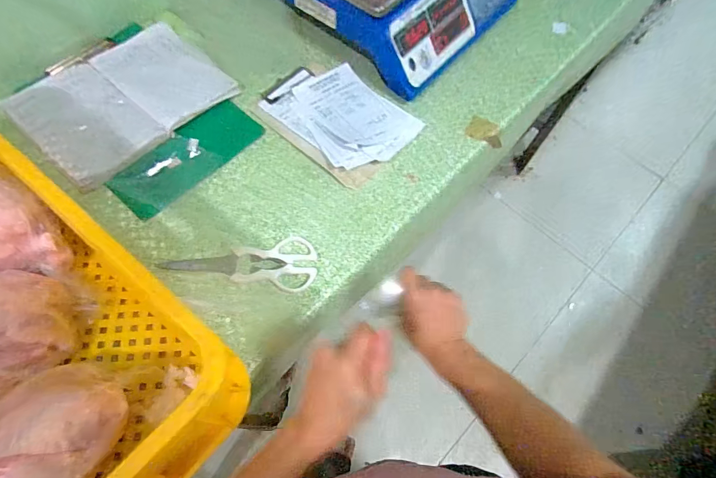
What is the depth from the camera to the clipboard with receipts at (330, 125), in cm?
59.6
